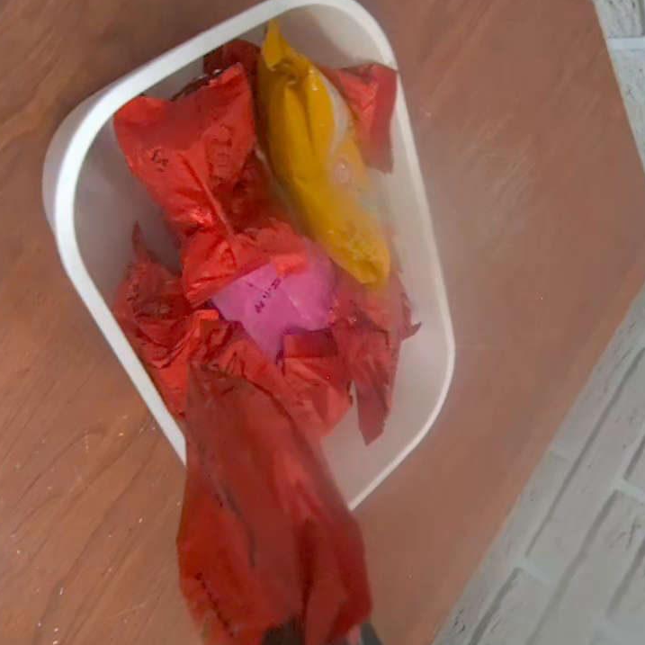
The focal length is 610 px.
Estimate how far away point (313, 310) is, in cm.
31.1
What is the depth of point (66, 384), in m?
0.299
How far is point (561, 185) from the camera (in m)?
0.519
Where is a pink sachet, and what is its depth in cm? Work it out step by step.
Pixel: (274, 301)
Edges: (244, 327), (335, 268)
Span in the image = sqrt((335 - 244)^2 + (327 - 268)^2) = 108 px
True span: about 5.4 cm
Distance = focal length * true span / span in the image = 610 * 5.4 / 108 = 30.5 cm
